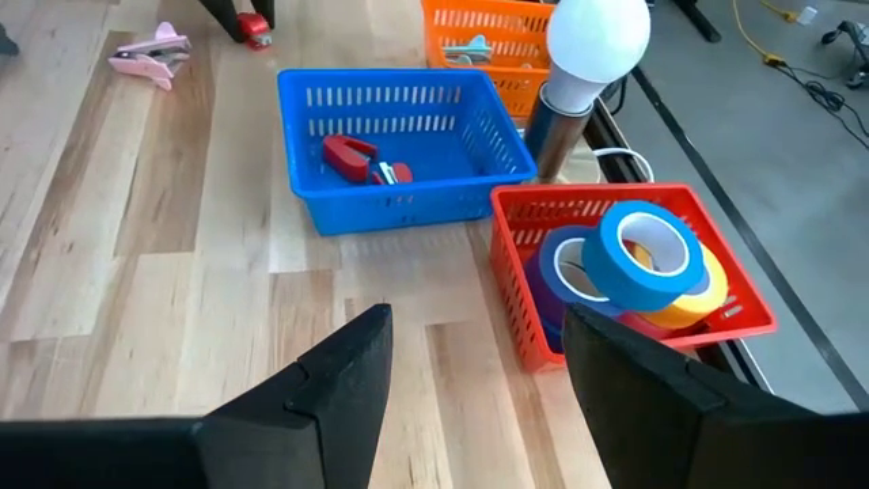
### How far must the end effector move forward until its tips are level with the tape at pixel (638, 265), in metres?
approximately 0.117 m

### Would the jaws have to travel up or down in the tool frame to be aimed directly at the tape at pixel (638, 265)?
down

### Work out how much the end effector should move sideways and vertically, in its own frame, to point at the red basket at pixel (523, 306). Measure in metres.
right by 0.034 m and down by 0.061 m

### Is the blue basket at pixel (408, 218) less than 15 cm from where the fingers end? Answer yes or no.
no

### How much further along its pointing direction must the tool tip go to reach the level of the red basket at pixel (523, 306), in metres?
approximately 0.120 m

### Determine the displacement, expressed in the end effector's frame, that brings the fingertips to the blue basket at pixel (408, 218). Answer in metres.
left by 0.034 m, down by 0.031 m and forward by 0.186 m

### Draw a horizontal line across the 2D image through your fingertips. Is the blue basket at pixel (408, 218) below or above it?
above

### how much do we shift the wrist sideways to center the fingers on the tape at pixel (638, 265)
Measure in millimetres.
right by 92 mm

